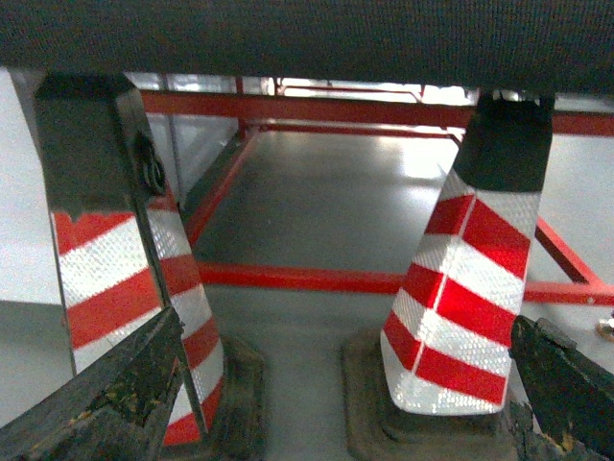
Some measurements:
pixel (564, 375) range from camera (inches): 3.2
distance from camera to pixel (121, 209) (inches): 18.4
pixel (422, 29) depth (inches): 5.5
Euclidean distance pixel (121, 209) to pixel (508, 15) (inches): 17.9
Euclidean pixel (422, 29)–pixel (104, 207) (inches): 17.4
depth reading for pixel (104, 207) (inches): 18.4
